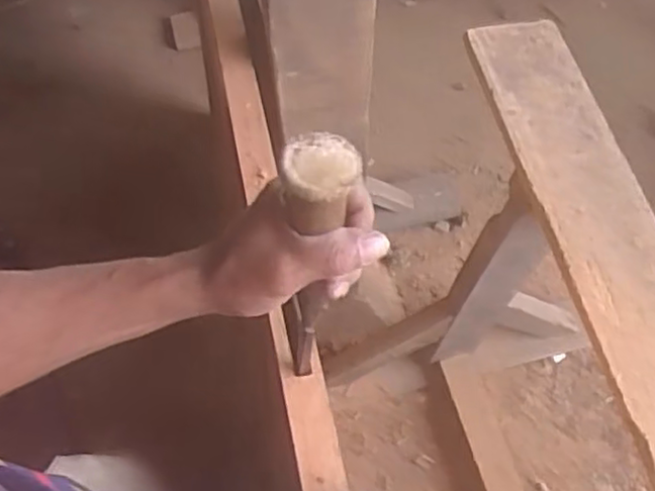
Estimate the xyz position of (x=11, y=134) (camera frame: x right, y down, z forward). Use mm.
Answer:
(-1001, -351, 2218)

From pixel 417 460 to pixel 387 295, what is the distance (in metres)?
0.361

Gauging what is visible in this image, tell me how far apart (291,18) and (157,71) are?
1.419 meters

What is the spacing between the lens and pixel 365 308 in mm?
1480

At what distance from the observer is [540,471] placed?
139.6 cm

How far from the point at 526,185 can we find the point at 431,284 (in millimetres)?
798

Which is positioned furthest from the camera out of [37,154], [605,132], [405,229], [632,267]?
[37,154]

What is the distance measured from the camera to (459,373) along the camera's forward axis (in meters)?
1.433

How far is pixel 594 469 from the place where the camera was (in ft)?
4.533

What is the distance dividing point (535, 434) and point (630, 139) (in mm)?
785

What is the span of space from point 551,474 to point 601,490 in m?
0.094

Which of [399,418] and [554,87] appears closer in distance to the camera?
[554,87]

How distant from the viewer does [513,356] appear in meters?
1.513

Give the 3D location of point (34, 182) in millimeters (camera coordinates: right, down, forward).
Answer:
(-931, -201, 2229)

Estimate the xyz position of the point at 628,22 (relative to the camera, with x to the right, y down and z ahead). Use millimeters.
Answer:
(800, -593, 1890)

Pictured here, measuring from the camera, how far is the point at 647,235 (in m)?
0.826

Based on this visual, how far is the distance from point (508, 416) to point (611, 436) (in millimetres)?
197

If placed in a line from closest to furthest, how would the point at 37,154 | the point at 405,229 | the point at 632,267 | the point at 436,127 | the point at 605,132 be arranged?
the point at 632,267 → the point at 605,132 → the point at 405,229 → the point at 436,127 → the point at 37,154

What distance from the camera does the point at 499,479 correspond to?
4.464 feet

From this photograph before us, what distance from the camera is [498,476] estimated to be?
136.3 cm

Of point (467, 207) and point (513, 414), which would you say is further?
point (467, 207)

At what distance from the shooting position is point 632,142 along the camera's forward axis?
1751 mm
